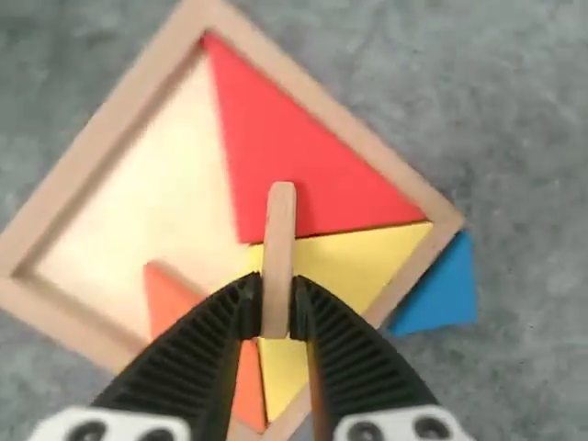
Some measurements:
(1) Distance of point 47,255 relative to point 436,273?
(A) 29.4 cm
(B) 13.6 cm
(C) 6.3 cm
Solution: B
(2) what depth is point 31,57 at
(A) 7.7 cm
(B) 13.3 cm
(C) 22.9 cm
(D) 4.5 cm
Solution: B
(3) What distance separates point 230,133 from the camera?
(A) 6.3 cm
(B) 13.7 cm
(C) 2.9 cm
(D) 29.9 cm
Solution: B
(4) Which is the more faraway one, point 436,273 or point 85,77?
(A) point 85,77
(B) point 436,273
Solution: B
(5) Point 222,226 closer than 10 cm to the lens?
(A) No
(B) Yes
Solution: A
(6) Distance between point 222,226 and point 31,57 please
(A) 5.3 cm
(B) 12.3 cm
(C) 8.1 cm
(D) 18.6 cm
Solution: C
